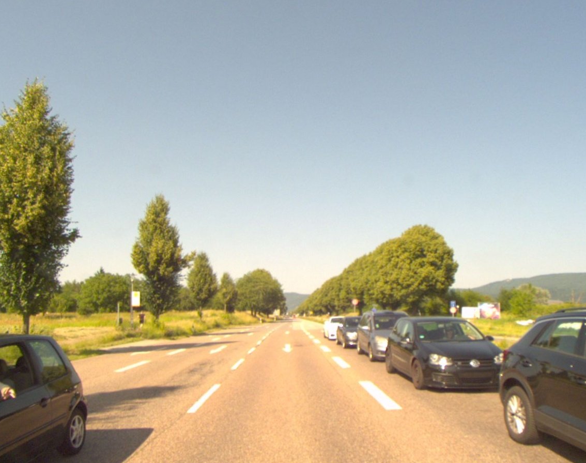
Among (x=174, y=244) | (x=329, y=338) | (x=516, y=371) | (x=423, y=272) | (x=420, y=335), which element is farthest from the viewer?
(x=423, y=272)

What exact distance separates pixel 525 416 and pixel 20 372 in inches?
222

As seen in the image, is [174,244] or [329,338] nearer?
[329,338]

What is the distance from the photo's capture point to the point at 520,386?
16.5ft

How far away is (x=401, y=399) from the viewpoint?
856 cm

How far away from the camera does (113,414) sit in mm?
7753

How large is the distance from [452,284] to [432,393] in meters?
75.1

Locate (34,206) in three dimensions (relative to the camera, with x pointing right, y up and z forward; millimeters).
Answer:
(-9803, 894, 18176)

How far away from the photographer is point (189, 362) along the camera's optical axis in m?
16.1

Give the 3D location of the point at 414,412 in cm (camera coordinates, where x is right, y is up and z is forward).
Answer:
(205, -301, 752)

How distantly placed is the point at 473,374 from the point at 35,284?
55.9ft

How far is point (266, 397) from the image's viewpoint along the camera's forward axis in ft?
29.7

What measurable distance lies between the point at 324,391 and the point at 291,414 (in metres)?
2.38

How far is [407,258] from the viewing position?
77.9 m

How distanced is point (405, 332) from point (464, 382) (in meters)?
2.50

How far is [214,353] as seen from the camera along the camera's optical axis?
19.9m

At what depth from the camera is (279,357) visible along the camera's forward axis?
56.0 ft

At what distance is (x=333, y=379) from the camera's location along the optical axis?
11278 mm

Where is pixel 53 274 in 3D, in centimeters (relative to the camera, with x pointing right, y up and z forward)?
(-975, -173, 1899)

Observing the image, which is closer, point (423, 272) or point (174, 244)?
point (174, 244)

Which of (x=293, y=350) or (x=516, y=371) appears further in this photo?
(x=293, y=350)

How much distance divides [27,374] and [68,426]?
1036 mm

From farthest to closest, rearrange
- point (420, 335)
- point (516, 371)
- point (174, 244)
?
point (174, 244), point (420, 335), point (516, 371)
